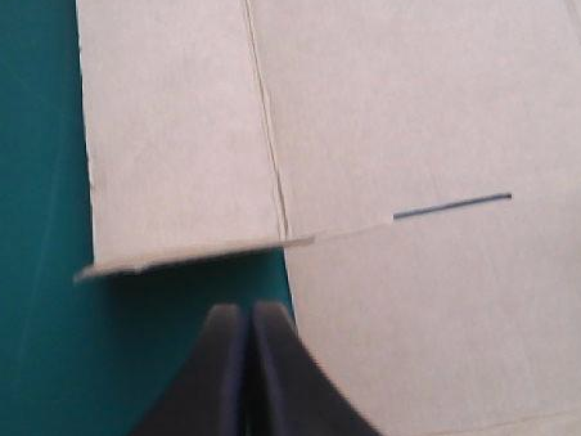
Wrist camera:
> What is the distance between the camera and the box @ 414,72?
35.7 centimetres.
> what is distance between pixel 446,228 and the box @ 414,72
9.0 centimetres.
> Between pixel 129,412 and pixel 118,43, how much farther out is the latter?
5.8 centimetres.
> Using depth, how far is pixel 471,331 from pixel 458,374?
2.2 centimetres.
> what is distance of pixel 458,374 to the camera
31.4 centimetres.
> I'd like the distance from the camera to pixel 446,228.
33.2 centimetres.
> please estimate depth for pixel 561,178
33.5 centimetres.
